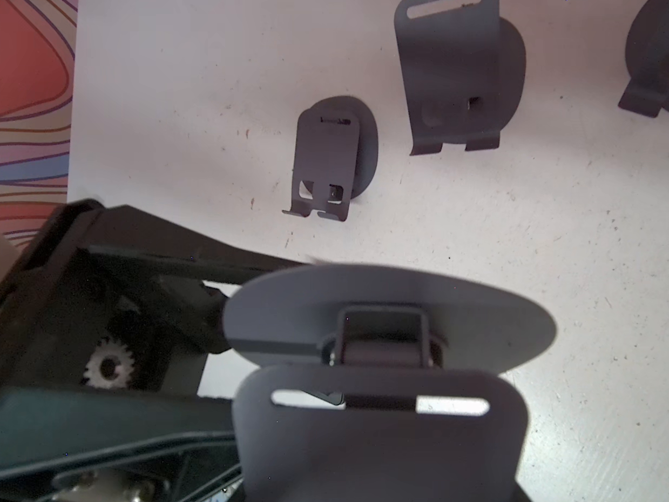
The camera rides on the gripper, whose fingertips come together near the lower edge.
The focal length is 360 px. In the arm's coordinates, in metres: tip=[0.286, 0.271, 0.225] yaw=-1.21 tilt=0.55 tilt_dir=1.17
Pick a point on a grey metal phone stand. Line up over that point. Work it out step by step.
Grey metal phone stand: at (378, 468)
Going straight down, the gripper lands at: (382, 493)
Gap right in the image ~ 0.007 m
Gap up in the image ~ 0.018 m
Image right, in the arm's axes = (cos(yaw), sin(yaw)) = (cos(-1.21), sin(-1.21)) = (0.353, -0.936)
Image up, in the arm's axes = (-sin(yaw), cos(yaw)) = (0.936, 0.353)
Move = gap right * image right + gap up * image up = 0.007 * (0.353, -0.936) + 0.018 * (0.936, 0.353) = (0.019, 0.000) m
Target = tip + move = (0.286, 0.271) + (0.019, 0.000) = (0.305, 0.271) m
Length of the move = sqrt(0.019**2 + 0.000**2) = 0.019 m
Already lined up (within 0.02 m)? 0.019 < 0.02, so yes
